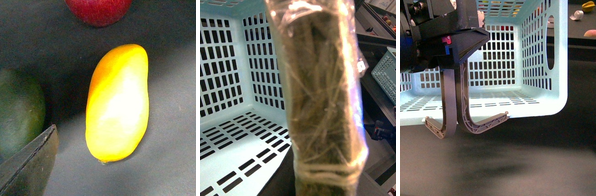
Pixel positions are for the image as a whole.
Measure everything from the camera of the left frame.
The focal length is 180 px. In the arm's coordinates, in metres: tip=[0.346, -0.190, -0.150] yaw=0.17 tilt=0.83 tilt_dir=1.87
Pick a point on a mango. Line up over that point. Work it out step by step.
Mango: pixel (117, 104)
Where the gripper would land: (131, 135)
Offset right in the image ≈ -0.011 m
Offset up in the image ≈ 0.025 m
Image right, in the arm's axes = (cos(yaw), sin(yaw)) = (cos(0.17), sin(0.17)) = (0.986, 0.169)
Image up, in the arm's axes = (-sin(yaw), cos(yaw)) = (-0.169, 0.986)
Move = offset right × image right + offset up × image up = -0.011 × (0.986, 0.169) + 0.025 × (-0.169, 0.986) = (-0.015, 0.023) m
Target = tip + move = (0.346, -0.190) + (-0.015, 0.023) = (0.331, -0.167) m
Length of the move = √((-0.015)² + 0.023²) = 0.027 m
Lined up already (within 0.02 m)? 0.027 ≥ 0.02, so no
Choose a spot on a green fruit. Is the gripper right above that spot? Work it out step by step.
Green fruit: pixel (13, 111)
Where the gripper would land: (131, 135)
Offset right in the image ≈ -0.106 m
Offset up in the image ≈ 0.019 m
Image right, in the arm's axes = (cos(yaw), sin(yaw)) = (cos(0.17), sin(0.17)) = (0.986, 0.169)
Image up, in the arm's axes = (-sin(yaw), cos(yaw)) = (-0.169, 0.986)
Move = offset right × image right + offset up × image up = -0.106 × (0.986, 0.169) + 0.019 × (-0.169, 0.986) = (-0.108, 0.001) m
Target = tip + move = (0.346, -0.190) + (-0.108, 0.001) = (0.238, -0.189) m
Length of the move = √((-0.108)² + 0.001²) = 0.108 m
Lined up (within 0.02 m)? 0.108 ≥ 0.02, so no
